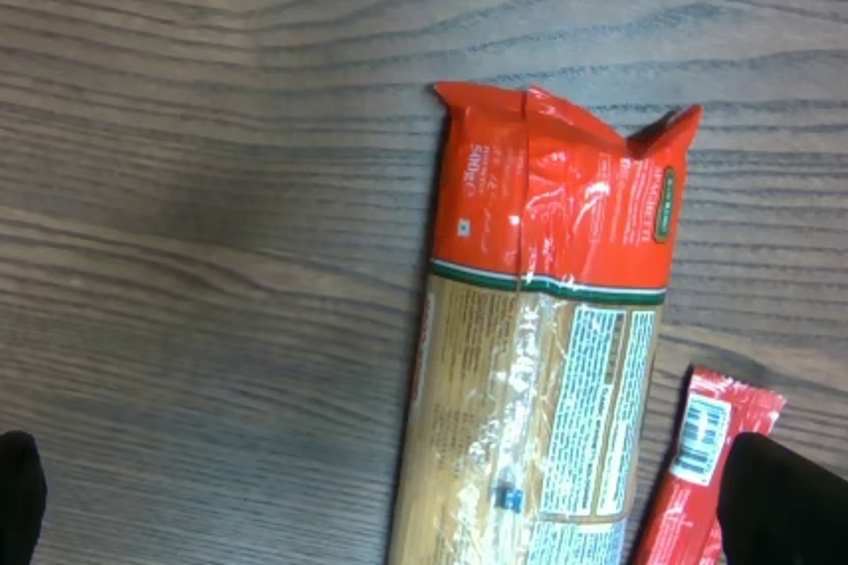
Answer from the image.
**Question:** Are the gripper fingertips closer than 10 in to the red stick sachet at pixel (734, 409)?
**Answer:** yes

